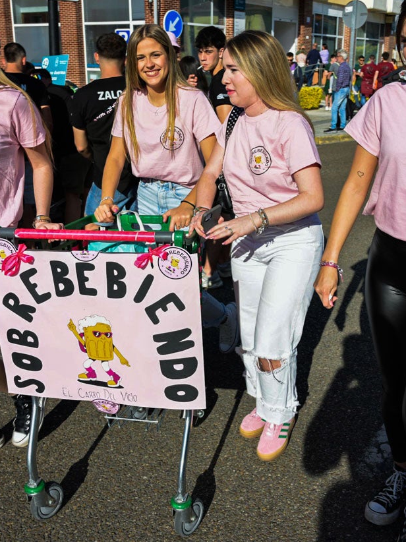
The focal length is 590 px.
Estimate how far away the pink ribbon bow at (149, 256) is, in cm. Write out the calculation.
Opposite edges: (136, 266), (168, 244)
Physical size: about 14.5 cm
Apparent size = sqrt((168 - 136)^2 + (266 - 244)^2) = 39 px
Distance from the camera = focal length * physical size / apparent size = 590 * 14.5 / 39 = 219.4 cm
